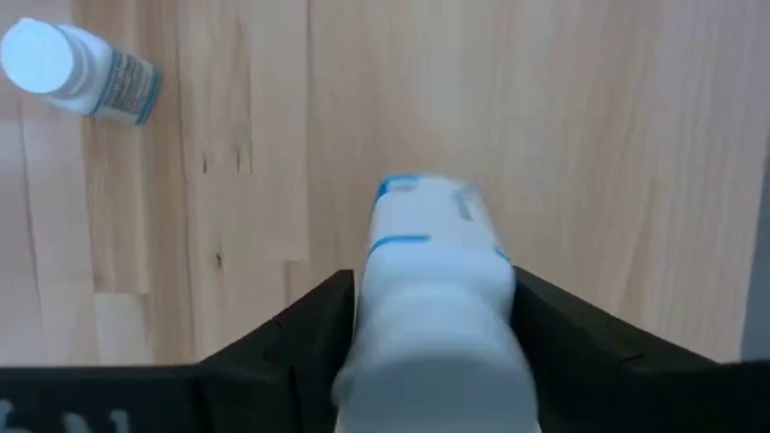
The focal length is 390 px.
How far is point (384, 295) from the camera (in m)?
0.088
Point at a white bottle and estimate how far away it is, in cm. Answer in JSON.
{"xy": [63, 64], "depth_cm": 21.2}
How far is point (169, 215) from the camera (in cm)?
30.6
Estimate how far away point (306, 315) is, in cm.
7.5
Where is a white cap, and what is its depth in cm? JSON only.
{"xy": [39, 60], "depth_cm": 21.1}
